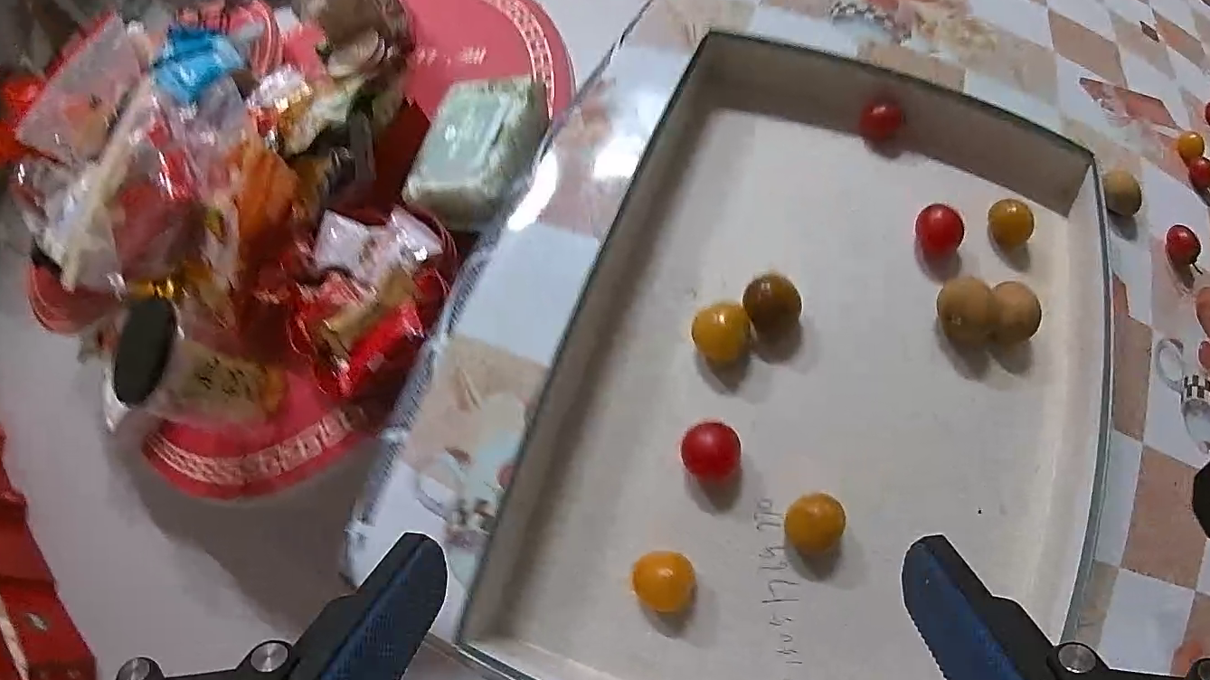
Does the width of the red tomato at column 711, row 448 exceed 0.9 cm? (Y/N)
Y

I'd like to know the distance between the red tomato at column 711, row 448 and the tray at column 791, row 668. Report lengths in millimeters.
89 mm

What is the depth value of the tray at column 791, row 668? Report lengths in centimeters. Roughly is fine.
18 cm

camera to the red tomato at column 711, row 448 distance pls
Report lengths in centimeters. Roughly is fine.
19 cm

